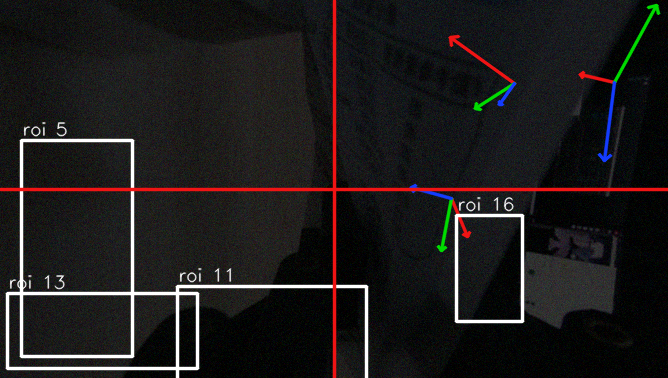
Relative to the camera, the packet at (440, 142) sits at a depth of 4.9 cm.
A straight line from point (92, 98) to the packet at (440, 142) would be 16.4 cm long.
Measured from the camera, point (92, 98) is 15.2 cm away.
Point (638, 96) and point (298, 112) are 163.9 cm apart.
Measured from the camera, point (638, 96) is 133.5 cm away.
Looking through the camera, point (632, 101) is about 133.8 cm away.
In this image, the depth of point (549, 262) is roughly 143.7 cm.
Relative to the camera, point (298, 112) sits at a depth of 29.1 cm.
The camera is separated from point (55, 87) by 14.0 cm.
